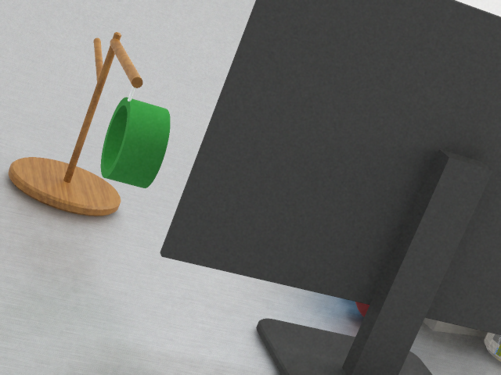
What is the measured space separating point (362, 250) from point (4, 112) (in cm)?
71.4

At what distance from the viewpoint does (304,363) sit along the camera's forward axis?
1246 millimetres

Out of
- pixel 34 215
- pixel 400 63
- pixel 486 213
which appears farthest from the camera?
pixel 34 215

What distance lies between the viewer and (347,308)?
1.480 meters

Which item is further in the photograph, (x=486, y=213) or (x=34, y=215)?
(x=34, y=215)

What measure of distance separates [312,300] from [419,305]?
246 millimetres

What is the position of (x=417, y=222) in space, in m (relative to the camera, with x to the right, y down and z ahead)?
(0.175, 0.037, 1.201)

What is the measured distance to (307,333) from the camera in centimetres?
132.5

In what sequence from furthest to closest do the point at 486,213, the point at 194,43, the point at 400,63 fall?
the point at 194,43 > the point at 486,213 > the point at 400,63

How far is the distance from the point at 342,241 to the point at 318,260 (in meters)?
0.032

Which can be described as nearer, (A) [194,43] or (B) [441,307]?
(B) [441,307]

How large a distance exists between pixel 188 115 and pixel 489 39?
100.3 centimetres

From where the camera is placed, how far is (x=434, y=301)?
4.182 feet

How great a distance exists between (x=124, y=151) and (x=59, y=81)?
0.773 metres

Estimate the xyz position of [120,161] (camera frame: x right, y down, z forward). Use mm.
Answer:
(-144, -29, 1260)

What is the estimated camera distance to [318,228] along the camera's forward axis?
1197mm

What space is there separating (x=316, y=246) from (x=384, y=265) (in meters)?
0.085

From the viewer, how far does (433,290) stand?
123.5cm

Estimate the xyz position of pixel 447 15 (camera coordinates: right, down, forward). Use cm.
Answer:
(19.6, -17.2, 114.2)

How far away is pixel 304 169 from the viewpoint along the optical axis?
1.165 m

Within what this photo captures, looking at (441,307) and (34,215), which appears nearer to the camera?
(441,307)

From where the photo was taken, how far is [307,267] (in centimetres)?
121.1

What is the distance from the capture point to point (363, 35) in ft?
3.692
